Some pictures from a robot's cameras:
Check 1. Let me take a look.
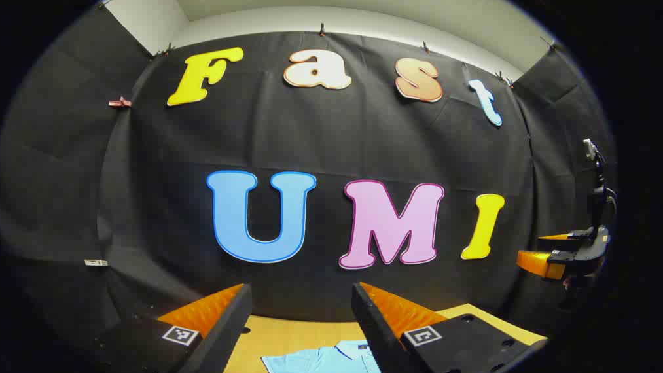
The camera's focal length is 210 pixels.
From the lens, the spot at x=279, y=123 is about 60 cm away.
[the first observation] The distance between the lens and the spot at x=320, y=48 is 67 cm.
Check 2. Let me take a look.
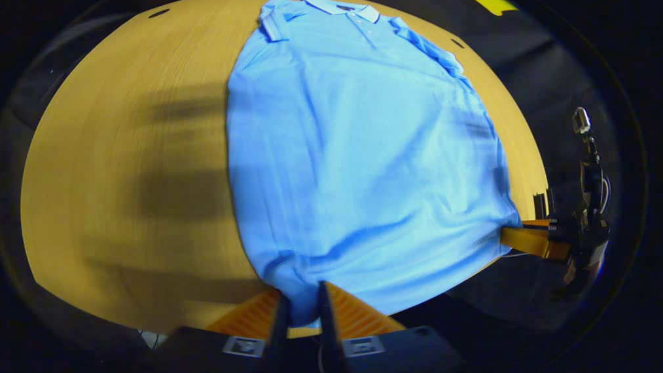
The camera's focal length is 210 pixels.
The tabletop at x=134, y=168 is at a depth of 11 cm.
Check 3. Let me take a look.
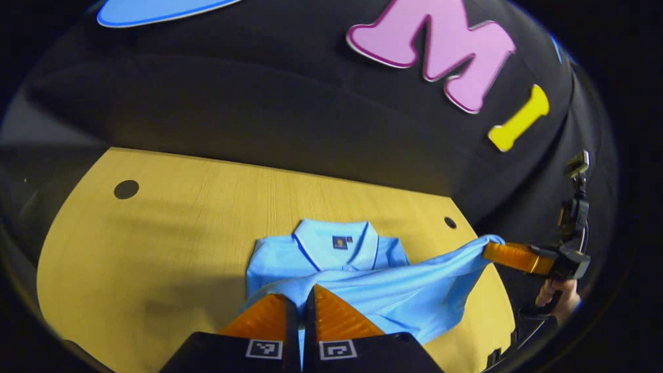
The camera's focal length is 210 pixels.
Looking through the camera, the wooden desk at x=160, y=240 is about 23 cm away.
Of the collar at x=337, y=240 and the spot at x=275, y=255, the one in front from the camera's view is the spot at x=275, y=255.
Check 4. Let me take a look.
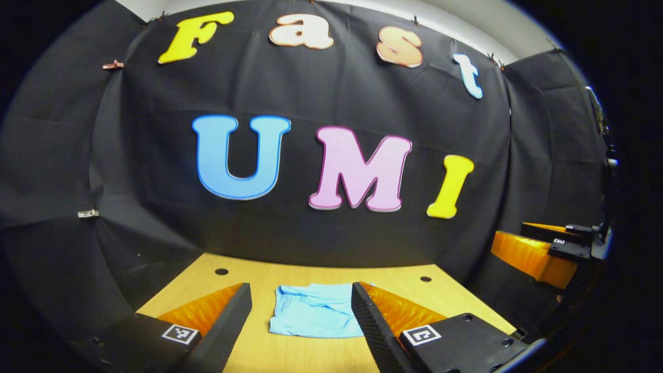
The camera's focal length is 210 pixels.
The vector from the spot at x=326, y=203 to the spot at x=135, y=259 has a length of 83 cm.
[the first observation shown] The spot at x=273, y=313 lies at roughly 63 cm from the camera.
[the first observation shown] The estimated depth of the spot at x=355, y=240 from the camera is 62 cm.
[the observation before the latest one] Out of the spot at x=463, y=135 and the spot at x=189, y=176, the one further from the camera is the spot at x=463, y=135.
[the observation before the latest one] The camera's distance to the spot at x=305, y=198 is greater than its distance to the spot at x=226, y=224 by 13 cm.
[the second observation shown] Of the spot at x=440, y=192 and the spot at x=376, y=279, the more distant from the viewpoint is the spot at x=440, y=192.
